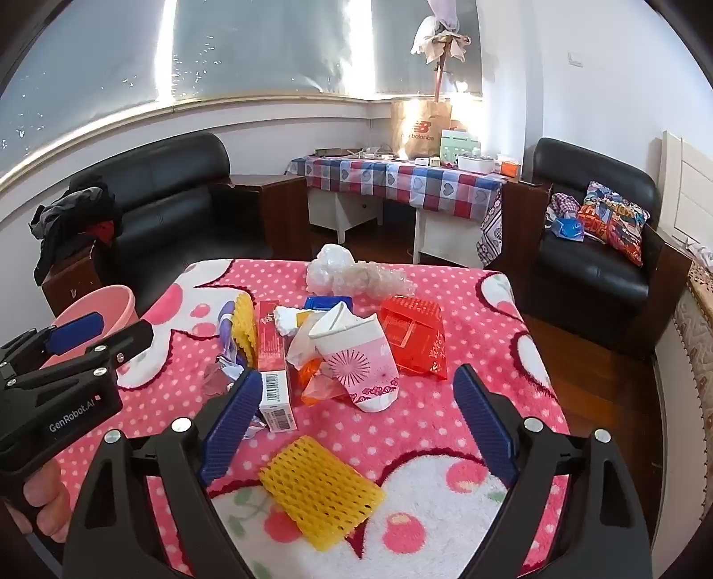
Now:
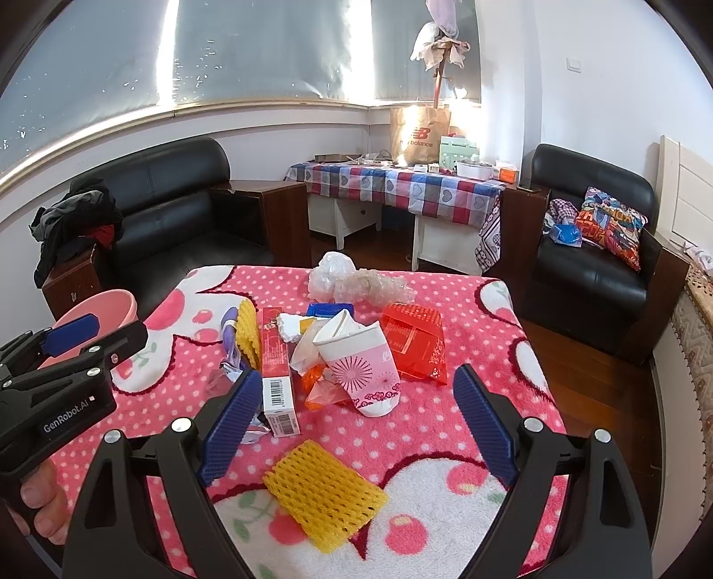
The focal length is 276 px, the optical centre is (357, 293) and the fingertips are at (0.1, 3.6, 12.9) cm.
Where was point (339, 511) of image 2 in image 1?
[335, 509]
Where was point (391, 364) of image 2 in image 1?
[389, 358]
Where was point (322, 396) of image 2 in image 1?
[319, 390]
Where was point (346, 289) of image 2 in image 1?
[345, 282]
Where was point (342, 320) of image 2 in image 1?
[338, 313]
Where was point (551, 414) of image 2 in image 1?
[553, 410]
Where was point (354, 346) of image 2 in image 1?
[351, 339]
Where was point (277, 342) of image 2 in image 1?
[273, 335]
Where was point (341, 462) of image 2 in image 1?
[338, 458]
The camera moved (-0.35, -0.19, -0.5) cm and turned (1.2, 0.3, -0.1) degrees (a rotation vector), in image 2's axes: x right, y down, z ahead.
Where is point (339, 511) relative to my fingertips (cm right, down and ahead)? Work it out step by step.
Match in image 1: (335, 509)
Lens distortion: too large to triangulate
Depth ≈ 14.0 cm
Right of the camera ≈ -1.2 cm
Down from the camera ≈ 14.5 cm
From the fingertips = (right, down, depth) - fingertips = (-1.2, 14.5, 14.0) - (0.1, 3.6, 12.9) = (-1.3, 10.9, 1.1) cm
Would the fingertips close on that exact spot? no
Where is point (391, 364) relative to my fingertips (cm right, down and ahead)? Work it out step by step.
Match in image 1: (389, 358)
Lens distortion: small
Without the rotation = (389, 358) rotated by (-1.2, -0.3, 0.1) degrees = (388, 364)
Shift in x = 388 - 391 = -3 px, too small to triangulate
Depth ≈ 21.5 cm
Right of the camera ≈ 2.7 cm
Down from the camera ≈ 5.7 cm
From the fingertips = (right, down, depth) - fingertips = (2.7, 5.7, 21.5) - (0.1, 3.6, 12.9) = (2.6, 2.1, 8.6) cm
Would the fingertips close on that exact spot? no
